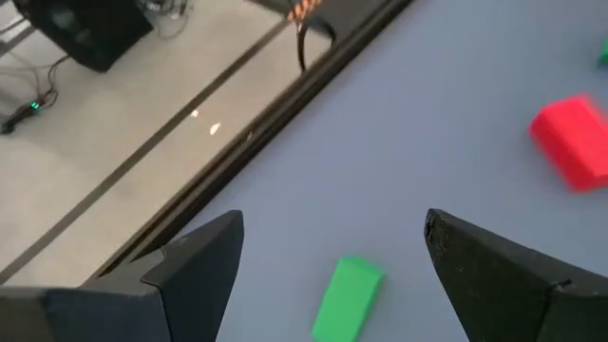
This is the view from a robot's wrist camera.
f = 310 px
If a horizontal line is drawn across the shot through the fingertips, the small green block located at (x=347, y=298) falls below it.
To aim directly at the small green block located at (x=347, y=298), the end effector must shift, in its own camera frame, down.
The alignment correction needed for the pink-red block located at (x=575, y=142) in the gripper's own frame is 0.17 m to the right and 0.00 m up.
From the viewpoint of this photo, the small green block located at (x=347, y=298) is 0.21 m away.
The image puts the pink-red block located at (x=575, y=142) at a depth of 0.21 m.
